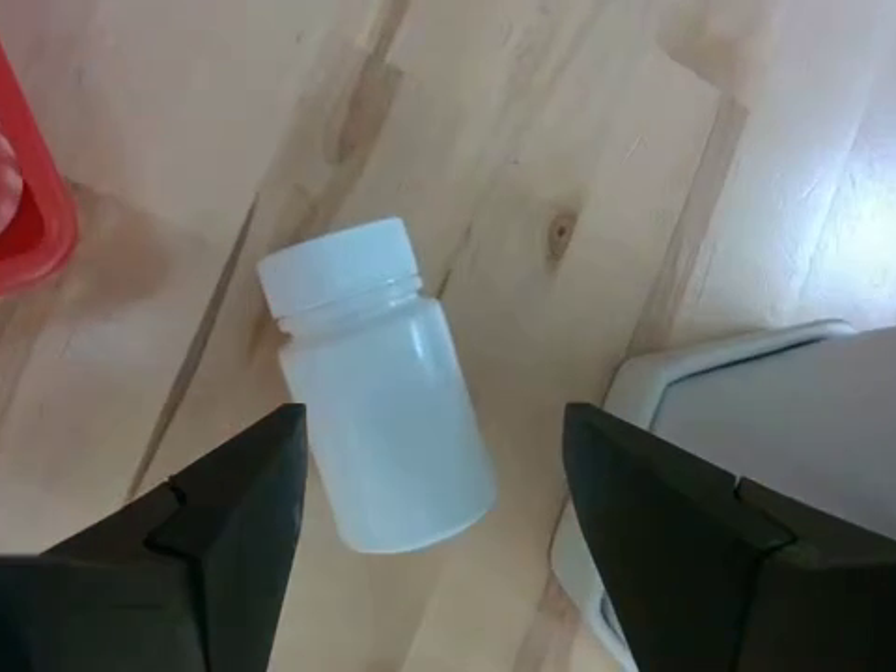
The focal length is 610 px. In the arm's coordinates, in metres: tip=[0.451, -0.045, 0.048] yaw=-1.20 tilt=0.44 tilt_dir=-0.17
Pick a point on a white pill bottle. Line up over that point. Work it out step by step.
White pill bottle: at (379, 439)
Where the gripper would land: (417, 420)
Error right in the image ~ -0.009 m
Error up in the image ~ -0.004 m
Image right, in the arm's axes = (cos(yaw), sin(yaw)) = (cos(-1.20), sin(-1.20)) = (0.362, -0.932)
Image up, in the arm's axes = (-sin(yaw), cos(yaw)) = (0.932, 0.362)
Move = error right * image right + error up * image up = -0.009 * (0.362, -0.932) + (-0.004) * (0.932, 0.362) = (-0.007, 0.007) m
Target = tip + move = (0.451, -0.045) + (-0.007, 0.007) = (0.444, -0.038) m
Distance to move = sqrt((-0.007)**2 + 0.007**2) = 0.010 m
Lined up to begin with (within 0.02 m)? 0.010 < 0.02, so yes
